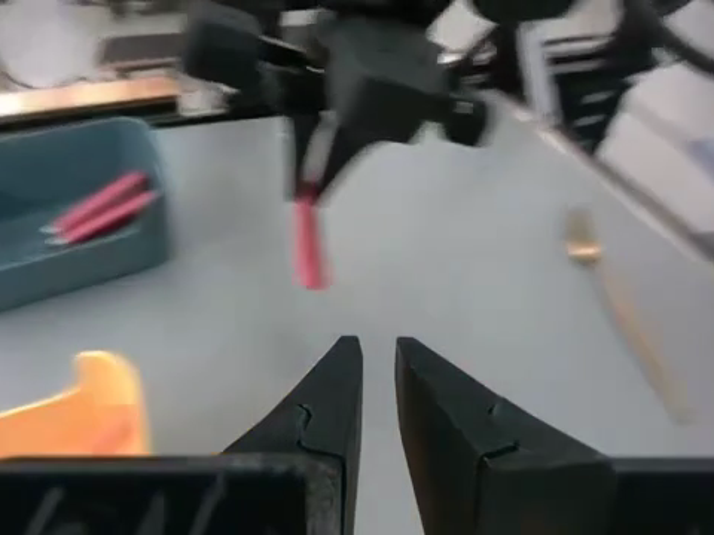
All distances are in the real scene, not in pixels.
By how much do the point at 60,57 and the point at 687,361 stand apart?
3.19 metres

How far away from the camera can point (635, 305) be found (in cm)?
41.1

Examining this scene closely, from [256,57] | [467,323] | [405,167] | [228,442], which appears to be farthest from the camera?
[405,167]

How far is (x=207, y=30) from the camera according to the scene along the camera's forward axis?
22.4 cm

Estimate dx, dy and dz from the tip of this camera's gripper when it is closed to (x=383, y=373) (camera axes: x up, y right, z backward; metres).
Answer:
(-0.056, 0.013, -0.237)

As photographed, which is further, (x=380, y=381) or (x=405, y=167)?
(x=405, y=167)

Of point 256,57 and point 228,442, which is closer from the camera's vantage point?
point 256,57

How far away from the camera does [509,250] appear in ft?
1.48

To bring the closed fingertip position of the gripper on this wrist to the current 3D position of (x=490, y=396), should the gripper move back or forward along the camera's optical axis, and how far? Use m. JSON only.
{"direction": "back", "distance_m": 0.034}

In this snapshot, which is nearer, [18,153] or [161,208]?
[161,208]

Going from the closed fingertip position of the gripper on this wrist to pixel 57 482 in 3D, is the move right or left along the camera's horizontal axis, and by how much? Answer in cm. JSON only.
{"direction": "left", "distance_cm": 2.6}

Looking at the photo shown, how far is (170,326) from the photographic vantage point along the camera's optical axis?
0.37 m

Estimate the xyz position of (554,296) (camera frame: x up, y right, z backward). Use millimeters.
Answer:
(-24, 165, -412)

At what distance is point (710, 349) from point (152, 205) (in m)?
0.45

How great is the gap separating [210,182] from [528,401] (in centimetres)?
36.7

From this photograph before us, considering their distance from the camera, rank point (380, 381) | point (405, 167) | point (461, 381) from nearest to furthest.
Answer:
point (461, 381)
point (380, 381)
point (405, 167)

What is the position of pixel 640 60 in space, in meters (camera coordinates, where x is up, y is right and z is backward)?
(0.314, 0.427, -0.744)

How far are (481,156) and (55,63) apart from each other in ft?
9.38

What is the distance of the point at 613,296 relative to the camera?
417mm

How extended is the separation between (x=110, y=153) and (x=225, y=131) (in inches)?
6.07

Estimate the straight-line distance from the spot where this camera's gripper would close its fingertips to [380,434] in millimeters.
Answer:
222

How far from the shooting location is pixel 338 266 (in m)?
0.42

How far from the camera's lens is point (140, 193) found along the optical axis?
450 millimetres

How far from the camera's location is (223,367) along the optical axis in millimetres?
342

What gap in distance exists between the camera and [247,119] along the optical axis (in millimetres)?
594

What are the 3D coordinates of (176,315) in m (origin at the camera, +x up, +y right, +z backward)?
(-0.038, -0.143, -0.374)

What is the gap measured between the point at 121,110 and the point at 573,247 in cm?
54.5
